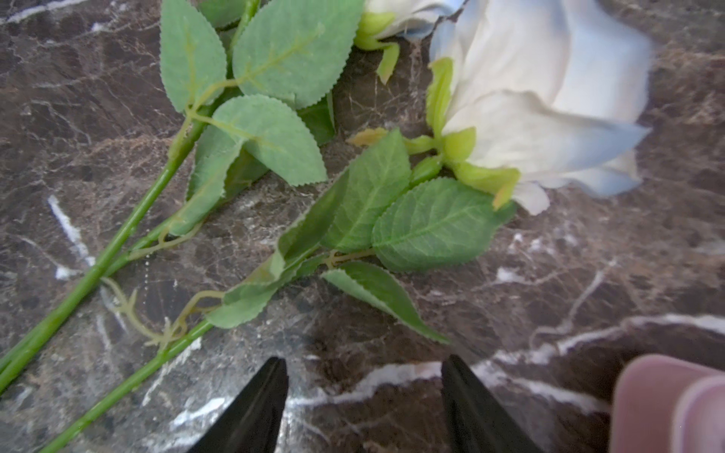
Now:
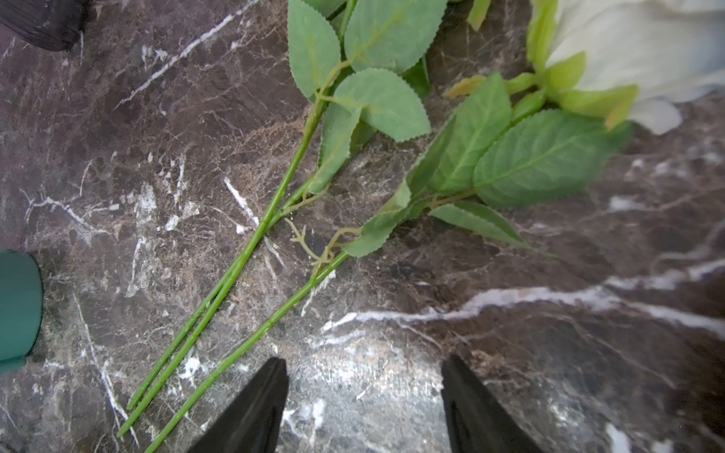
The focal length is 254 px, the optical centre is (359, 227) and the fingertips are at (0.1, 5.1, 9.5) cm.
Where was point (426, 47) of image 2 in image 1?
[329, 87]
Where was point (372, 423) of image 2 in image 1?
out of view
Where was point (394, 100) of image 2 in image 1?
[288, 137]
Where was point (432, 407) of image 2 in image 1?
out of view
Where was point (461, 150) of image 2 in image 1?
[358, 206]
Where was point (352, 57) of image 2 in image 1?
[241, 78]
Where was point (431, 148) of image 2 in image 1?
[319, 202]
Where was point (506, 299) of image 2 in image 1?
[402, 376]
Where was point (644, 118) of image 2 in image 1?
[523, 199]
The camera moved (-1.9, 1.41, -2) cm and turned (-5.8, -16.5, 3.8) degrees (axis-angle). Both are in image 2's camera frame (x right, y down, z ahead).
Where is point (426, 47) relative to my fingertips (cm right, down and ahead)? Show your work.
Match in image 1: (329, 87)
Lens distortion: small
Without the rotation = (329, 87) rotated by (5.8, 16.5, -3.8) degrees = (392, 51)
Shift in x = 392 - 426 = -34 px
Pixels from centre = 392 - 359 = 33 px
Depth = (focal length × move right - pixels from centre × move ahead) / shift = (254 × (-1.9) - 33 × (-2)) / (-34) = (-482.6 - (-66)) / (-34) = -416.6 / (-34) = 12.3 cm
Right of the camera ≈ 3.2 cm
Down from the camera ≈ -8.1 cm
Offset = (right, down, depth) - fingertips = (3.2, -8.1, 12.3) - (0.1, 5.1, 9.5) = (3.1, -13.2, 2.8) cm
If I closed now, would that point be between the fingertips? no
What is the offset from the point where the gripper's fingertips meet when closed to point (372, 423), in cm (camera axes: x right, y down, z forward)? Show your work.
Match in image 1: out of view, so can't triangulate
Depth ≈ 14.7 cm
Right of the camera ≈ 0.8 cm
Down from the camera ≈ 10.6 cm
Offset = (right, down, depth) - fingertips = (0.8, 10.6, 14.7) - (0.1, 5.1, 9.5) = (0.7, 5.5, 5.2) cm
If I closed now, would that point be between the fingertips? no
